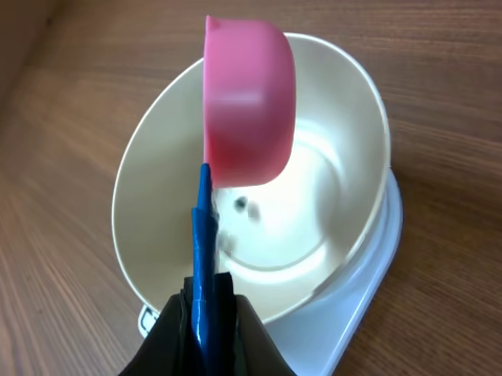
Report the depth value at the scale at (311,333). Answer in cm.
Depth: 20.1cm.

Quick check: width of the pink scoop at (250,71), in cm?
3.3cm

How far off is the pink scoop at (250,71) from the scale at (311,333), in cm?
Just about 15.9cm.

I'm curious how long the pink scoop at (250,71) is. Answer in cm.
That's around 6.3cm.

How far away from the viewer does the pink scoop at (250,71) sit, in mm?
Approximately 119mm.

